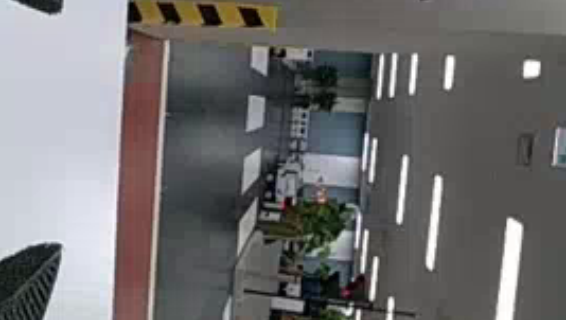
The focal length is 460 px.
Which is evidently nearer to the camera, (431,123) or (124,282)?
(124,282)

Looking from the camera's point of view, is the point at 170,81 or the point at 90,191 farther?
the point at 170,81

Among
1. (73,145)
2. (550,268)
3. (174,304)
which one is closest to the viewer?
(73,145)

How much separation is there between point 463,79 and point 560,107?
2.331 metres

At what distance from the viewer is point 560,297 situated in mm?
3218

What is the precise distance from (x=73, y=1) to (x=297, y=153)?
11.469 meters

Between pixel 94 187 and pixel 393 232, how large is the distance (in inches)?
349.72

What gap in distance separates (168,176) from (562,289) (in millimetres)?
2750

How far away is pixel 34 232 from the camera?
35.5cm

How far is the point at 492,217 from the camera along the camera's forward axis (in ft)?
14.653

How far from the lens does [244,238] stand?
729.6 centimetres

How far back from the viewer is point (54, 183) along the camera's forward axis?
37.3 centimetres

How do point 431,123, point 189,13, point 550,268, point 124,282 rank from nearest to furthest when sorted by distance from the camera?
point 189,13 → point 124,282 → point 550,268 → point 431,123

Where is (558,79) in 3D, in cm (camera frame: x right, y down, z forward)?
(195.1, -58.1, 339.2)

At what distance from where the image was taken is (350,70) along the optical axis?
37.872 ft

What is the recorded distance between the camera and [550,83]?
11.572ft

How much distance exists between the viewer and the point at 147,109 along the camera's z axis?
9.262ft

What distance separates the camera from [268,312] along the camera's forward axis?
1074.0cm

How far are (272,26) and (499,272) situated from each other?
130.17 inches

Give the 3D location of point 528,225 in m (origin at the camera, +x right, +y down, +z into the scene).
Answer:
(1.875, 0.497, 3.727)

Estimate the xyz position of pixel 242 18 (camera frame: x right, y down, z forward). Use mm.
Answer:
(-182, -630, 1987)

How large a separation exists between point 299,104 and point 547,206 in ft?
28.403

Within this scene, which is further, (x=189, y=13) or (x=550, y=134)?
(x=550, y=134)
